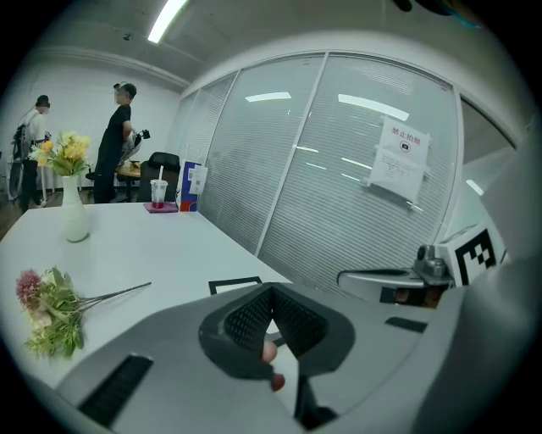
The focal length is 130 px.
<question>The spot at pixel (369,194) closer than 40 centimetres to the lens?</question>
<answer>nope</answer>
